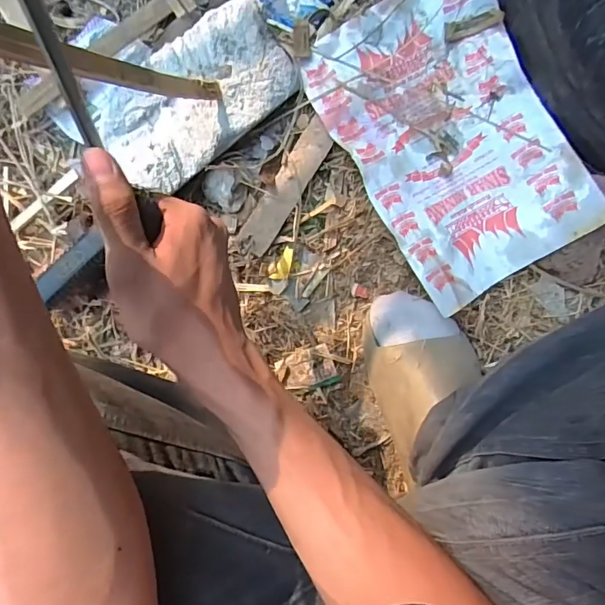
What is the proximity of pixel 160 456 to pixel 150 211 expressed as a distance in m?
0.17

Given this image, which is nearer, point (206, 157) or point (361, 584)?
point (361, 584)

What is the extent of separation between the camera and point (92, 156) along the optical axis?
244 millimetres

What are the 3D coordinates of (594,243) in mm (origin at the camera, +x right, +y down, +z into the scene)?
(297, -60, 478)

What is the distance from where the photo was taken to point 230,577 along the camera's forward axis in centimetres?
30.0

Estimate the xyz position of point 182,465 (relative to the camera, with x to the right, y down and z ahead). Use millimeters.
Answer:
(-85, 115, 333)

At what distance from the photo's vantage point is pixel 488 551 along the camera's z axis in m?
0.25

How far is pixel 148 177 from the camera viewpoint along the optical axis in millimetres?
445

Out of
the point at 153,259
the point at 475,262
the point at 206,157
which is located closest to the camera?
the point at 153,259

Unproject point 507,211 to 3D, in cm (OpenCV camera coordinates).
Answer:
(22.2, -9.9, 50.7)

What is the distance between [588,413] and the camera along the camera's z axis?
0.22 metres

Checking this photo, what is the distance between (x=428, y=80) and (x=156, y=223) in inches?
14.29

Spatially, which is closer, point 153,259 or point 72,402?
point 72,402

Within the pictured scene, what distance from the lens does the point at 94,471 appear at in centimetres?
19.6

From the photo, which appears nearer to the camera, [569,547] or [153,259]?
[569,547]

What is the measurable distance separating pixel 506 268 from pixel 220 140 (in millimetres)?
327

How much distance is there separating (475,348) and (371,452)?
167 millimetres

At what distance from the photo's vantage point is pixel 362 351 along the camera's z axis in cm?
53.3

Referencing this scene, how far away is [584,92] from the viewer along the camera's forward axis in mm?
414

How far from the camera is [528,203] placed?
500mm

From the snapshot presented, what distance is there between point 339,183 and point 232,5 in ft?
0.64

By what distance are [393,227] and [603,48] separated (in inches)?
8.63

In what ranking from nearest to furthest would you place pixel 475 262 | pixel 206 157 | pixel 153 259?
pixel 153 259 < pixel 206 157 < pixel 475 262
